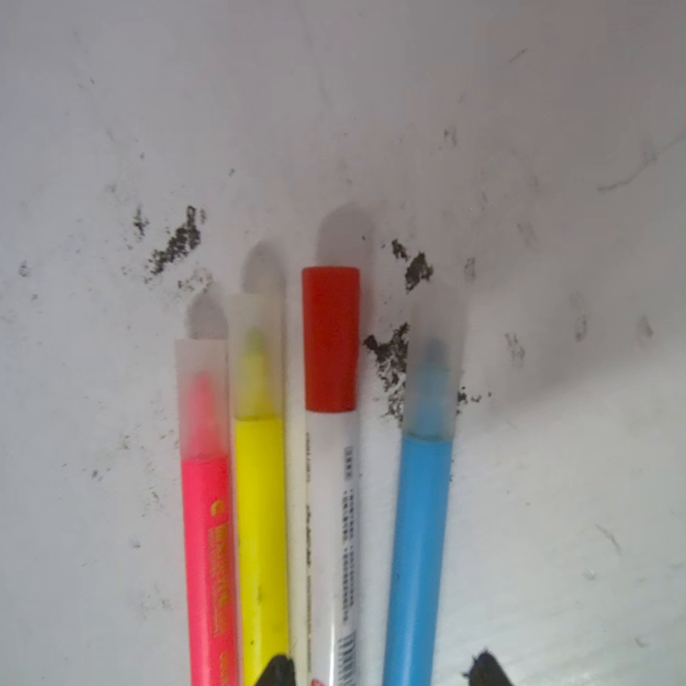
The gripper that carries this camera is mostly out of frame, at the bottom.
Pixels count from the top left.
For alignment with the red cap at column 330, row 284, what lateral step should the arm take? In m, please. Left: 0.015 metres
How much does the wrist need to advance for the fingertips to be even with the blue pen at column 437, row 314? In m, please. 0.073 metres
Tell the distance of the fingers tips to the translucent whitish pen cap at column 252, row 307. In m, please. 0.101 metres
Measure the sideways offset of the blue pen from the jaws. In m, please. Right: 0.016 metres
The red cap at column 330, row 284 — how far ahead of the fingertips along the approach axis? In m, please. 0.066 metres
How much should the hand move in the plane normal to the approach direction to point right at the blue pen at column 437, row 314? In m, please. Right: 0.016 metres and up: 0.050 metres
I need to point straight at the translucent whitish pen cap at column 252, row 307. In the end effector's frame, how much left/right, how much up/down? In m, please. Left: 0.040 metres and up: 0.051 metres
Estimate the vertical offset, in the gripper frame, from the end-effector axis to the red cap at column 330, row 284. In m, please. Up: 0.060 metres
